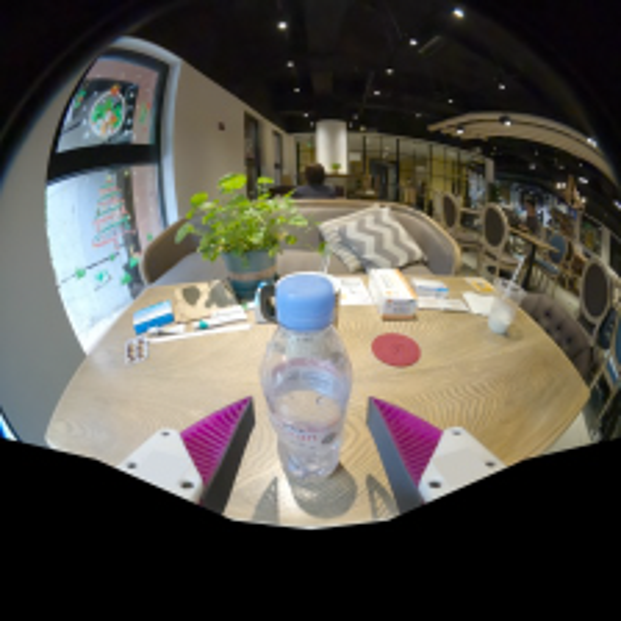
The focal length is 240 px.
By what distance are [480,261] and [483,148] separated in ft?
15.212

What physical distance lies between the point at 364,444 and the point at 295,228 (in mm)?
1417

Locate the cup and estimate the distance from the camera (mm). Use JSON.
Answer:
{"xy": [503, 311], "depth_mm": 410}

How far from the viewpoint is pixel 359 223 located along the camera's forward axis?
4.393 feet

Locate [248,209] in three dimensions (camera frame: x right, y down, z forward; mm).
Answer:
(-144, -225, 501)

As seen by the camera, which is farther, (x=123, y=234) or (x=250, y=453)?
(x=123, y=234)

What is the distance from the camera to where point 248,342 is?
1.409ft

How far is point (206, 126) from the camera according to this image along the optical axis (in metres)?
1.719

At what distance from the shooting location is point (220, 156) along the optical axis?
218.1cm

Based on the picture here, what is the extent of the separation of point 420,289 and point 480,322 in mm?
184

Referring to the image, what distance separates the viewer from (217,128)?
1.968 meters

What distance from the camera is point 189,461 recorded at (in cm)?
7.3

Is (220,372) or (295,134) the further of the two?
(295,134)

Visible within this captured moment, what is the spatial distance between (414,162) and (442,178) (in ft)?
2.913

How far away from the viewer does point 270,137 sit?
13.366 feet

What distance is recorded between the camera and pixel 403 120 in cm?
413.1

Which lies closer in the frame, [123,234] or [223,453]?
[223,453]

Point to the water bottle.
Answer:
[306,389]

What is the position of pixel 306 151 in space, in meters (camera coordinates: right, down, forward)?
(-0.147, -4.068, 5.274)
